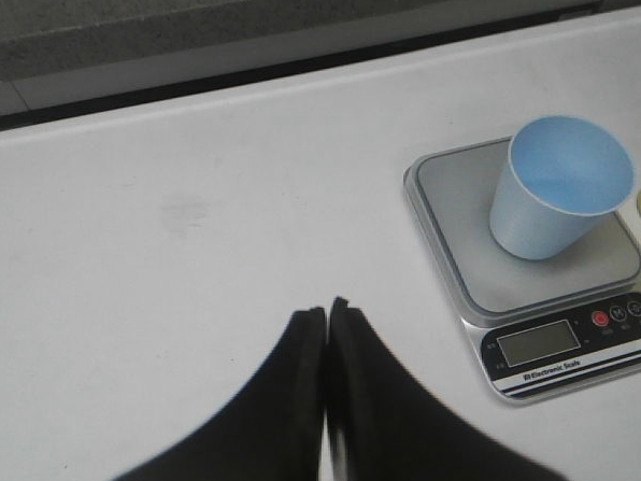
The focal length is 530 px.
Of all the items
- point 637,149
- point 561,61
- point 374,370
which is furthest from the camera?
point 561,61

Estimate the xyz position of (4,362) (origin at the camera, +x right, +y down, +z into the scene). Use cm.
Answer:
(-22.7, 8.7, 38.8)

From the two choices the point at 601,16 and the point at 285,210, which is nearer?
the point at 285,210

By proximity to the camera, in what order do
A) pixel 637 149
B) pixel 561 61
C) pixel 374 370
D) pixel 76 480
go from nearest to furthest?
pixel 374 370, pixel 76 480, pixel 637 149, pixel 561 61

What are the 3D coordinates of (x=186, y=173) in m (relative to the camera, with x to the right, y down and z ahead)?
(-0.119, -0.059, 0.469)

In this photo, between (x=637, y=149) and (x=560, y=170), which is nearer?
(x=560, y=170)

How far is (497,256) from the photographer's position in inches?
15.14

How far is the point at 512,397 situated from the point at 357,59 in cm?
35.9

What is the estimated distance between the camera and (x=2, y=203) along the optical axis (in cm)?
45.5

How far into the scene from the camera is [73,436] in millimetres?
363

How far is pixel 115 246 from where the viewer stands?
1.424ft

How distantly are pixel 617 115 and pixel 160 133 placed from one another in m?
0.430

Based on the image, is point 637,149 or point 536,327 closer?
point 536,327

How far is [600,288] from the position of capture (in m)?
0.373

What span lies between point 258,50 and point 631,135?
35.7cm

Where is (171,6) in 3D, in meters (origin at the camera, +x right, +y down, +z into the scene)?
(-0.121, -0.190, 0.427)

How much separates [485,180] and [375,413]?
0.369m

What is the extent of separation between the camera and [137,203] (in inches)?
17.89

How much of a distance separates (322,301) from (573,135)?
0.212 m

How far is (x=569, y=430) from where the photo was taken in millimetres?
361

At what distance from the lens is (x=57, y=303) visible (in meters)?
0.410

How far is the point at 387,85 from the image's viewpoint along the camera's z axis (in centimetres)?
52.0

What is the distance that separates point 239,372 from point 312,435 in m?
0.313
